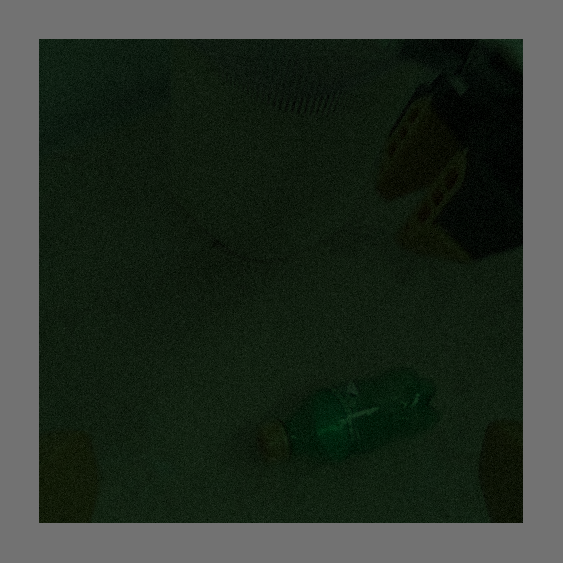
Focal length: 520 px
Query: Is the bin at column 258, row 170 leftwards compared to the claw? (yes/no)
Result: Yes
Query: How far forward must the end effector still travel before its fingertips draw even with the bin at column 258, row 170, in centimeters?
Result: 42.5 centimetres in the pointing direction.
